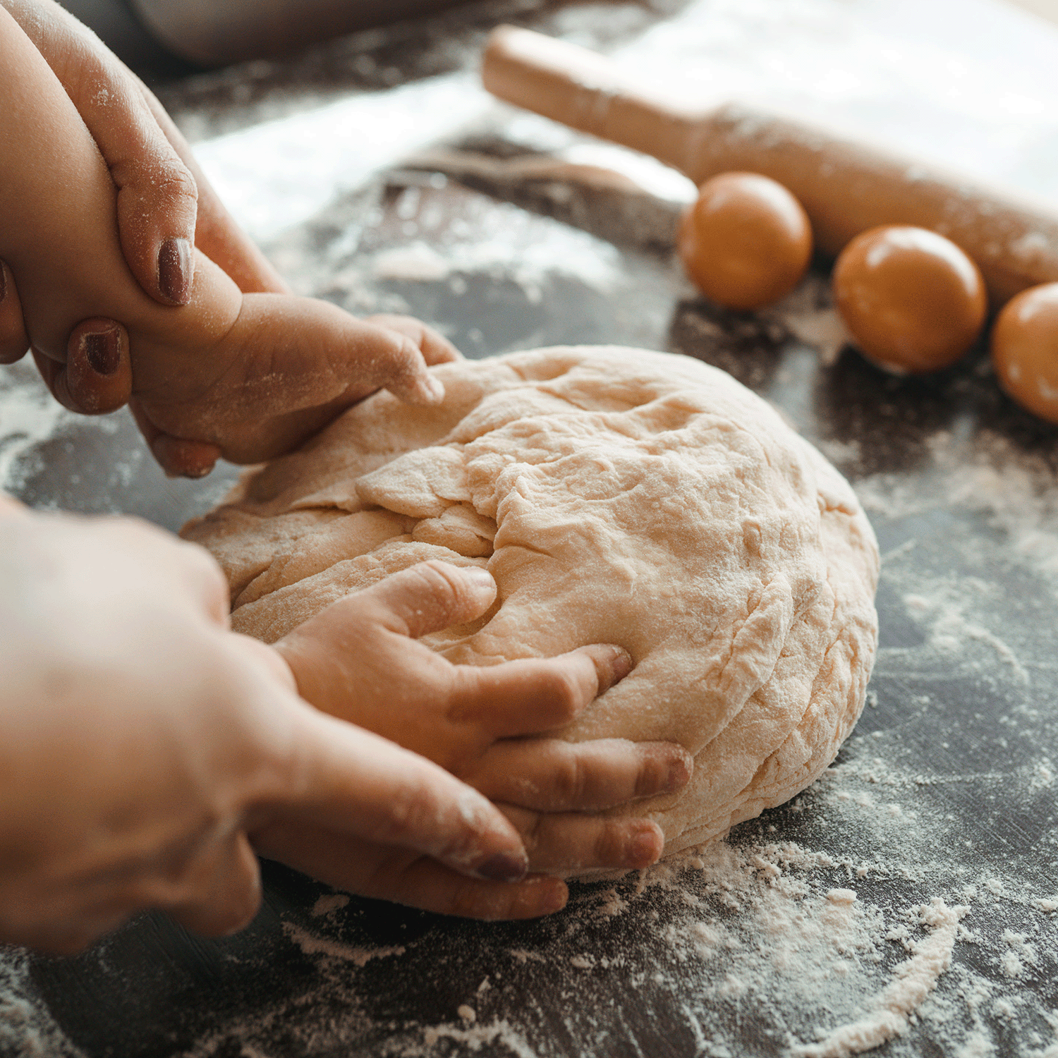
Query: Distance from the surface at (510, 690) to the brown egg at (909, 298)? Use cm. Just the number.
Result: 21.7
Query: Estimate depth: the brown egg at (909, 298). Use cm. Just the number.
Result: 39.7
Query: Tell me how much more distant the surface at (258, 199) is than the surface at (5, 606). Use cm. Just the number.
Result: 27.3
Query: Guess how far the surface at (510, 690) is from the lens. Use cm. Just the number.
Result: 24.5
